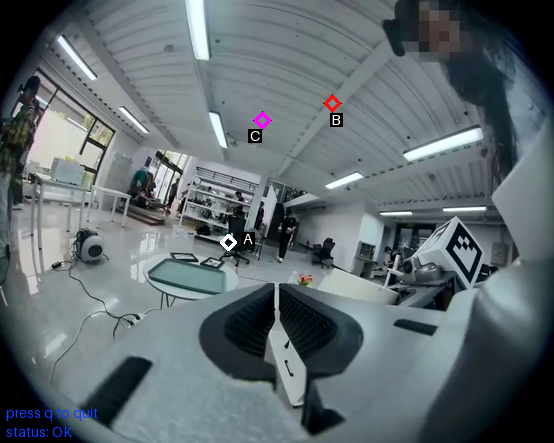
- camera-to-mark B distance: 1.32 metres.
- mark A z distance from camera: 2.57 metres.
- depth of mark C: 2.15 metres.
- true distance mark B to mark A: 2.95 metres.
